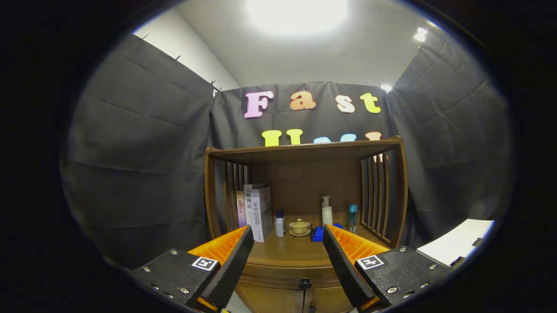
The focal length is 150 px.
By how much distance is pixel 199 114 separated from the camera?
1107 mm

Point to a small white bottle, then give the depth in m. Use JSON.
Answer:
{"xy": [280, 224], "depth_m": 0.543}

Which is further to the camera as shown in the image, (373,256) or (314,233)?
(314,233)

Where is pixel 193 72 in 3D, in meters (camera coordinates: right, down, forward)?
(-0.875, -0.977, 1.122)

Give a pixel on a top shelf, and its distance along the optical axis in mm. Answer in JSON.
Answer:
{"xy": [306, 149], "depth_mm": 384}

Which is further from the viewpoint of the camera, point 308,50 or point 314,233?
point 308,50

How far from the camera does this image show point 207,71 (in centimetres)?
173.4

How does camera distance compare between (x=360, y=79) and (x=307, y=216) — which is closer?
(x=307, y=216)

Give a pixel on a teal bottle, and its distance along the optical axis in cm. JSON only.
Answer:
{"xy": [353, 216], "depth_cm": 52.6}

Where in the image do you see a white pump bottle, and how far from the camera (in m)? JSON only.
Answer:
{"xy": [327, 212], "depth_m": 0.559}

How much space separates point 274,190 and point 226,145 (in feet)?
2.082

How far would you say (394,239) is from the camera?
274 millimetres

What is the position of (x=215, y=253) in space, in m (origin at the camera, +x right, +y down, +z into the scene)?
(-0.050, 0.084, 0.086)

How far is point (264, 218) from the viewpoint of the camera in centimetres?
54.3

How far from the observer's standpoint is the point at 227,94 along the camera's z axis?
1304mm

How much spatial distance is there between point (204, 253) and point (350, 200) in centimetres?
69.1

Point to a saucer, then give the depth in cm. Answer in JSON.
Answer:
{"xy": [300, 235], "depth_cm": 52.7}

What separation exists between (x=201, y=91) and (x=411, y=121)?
1.927m

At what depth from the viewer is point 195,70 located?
1.465m

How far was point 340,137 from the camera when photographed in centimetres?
112.5

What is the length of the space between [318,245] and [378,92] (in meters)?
1.675

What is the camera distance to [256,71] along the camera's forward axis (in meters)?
2.425

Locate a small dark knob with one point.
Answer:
(304,283)
